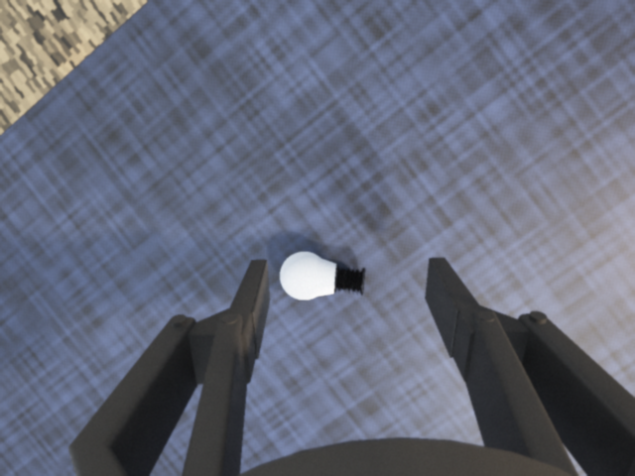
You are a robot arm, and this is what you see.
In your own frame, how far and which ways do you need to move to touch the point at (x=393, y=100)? 2 centimetres right, 6 centimetres up and 6 centimetres forward from the fingertips.
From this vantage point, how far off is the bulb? Estimated at 19 centimetres.
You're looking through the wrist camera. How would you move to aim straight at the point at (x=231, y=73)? Go 5 centimetres left and 7 centimetres up.
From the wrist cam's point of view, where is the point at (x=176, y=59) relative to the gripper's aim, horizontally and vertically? Roughly 8 centimetres left and 8 centimetres up.
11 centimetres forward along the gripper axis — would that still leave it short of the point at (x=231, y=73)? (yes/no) no
